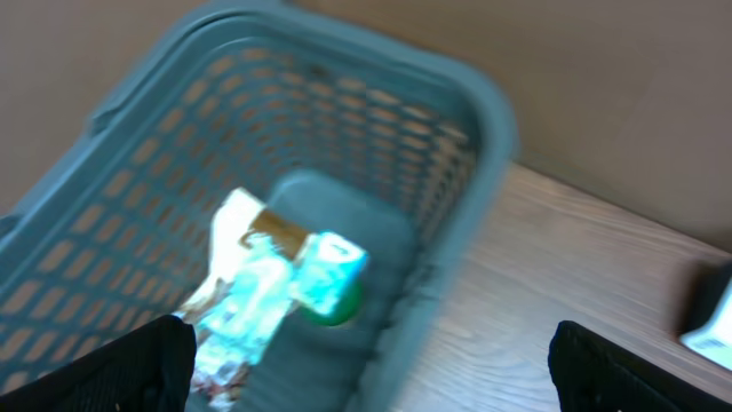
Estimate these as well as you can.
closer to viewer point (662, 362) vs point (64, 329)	Point (64, 329)
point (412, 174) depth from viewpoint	40.8 centimetres
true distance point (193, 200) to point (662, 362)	58.3 centimetres
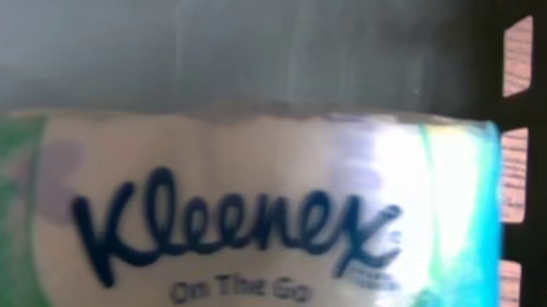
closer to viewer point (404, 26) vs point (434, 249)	Point (434, 249)
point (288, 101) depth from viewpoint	16.0 centimetres
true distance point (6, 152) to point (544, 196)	11.8 centimetres
